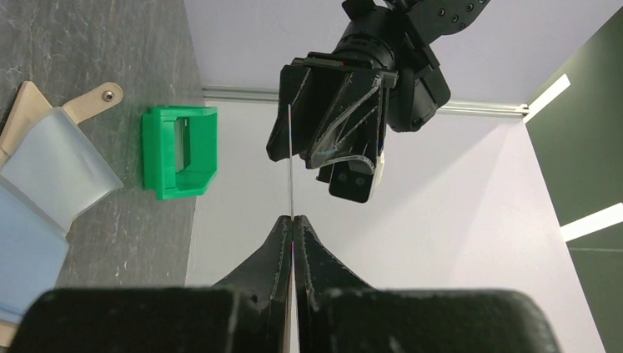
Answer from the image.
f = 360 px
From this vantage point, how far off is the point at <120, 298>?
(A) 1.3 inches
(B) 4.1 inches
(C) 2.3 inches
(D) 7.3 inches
A
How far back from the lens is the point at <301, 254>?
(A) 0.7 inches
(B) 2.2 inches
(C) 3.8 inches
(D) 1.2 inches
C
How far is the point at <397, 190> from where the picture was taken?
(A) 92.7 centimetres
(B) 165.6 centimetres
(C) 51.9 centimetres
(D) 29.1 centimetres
A
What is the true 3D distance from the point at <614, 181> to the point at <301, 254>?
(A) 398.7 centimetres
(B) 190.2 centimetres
B
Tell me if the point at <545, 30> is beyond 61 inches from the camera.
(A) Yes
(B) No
B
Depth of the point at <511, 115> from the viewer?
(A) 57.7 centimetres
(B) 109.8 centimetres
B
